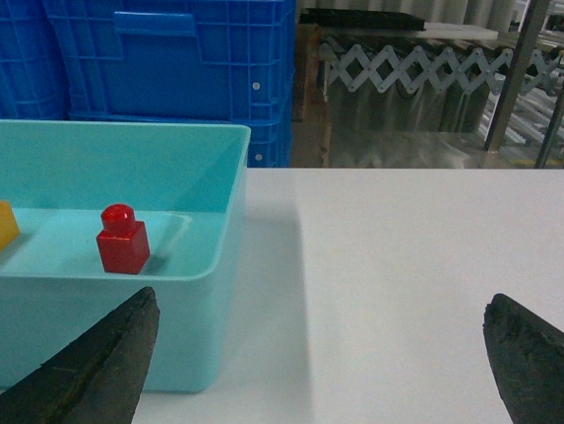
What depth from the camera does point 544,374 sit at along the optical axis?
78 millimetres

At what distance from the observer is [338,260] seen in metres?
0.372

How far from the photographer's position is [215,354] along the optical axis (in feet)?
0.789

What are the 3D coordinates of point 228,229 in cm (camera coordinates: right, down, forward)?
(-3.3, 1.1, 24.6)

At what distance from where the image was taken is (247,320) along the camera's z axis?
303mm

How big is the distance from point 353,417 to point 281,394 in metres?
0.047

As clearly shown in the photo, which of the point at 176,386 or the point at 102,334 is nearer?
the point at 102,334

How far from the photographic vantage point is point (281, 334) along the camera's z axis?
0.961 feet

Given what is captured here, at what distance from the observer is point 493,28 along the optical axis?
1675 millimetres

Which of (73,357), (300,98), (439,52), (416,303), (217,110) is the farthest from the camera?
(439,52)

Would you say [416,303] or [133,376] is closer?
[133,376]

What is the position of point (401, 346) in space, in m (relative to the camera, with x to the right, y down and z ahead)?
(0.087, 0.099, 0.288)

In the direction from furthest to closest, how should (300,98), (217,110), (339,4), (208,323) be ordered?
(339,4) → (300,98) → (217,110) → (208,323)

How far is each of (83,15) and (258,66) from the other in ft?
0.756

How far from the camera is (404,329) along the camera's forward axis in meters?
0.301

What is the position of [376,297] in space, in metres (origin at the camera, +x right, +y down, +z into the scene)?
(0.079, 0.072, 0.332)

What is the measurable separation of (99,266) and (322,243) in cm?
20.6

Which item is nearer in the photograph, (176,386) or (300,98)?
(176,386)

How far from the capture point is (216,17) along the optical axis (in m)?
0.495

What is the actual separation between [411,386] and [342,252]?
14.7 centimetres

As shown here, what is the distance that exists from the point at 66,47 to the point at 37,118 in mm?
104

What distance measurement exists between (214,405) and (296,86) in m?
0.766

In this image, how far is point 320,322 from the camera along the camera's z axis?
305 mm
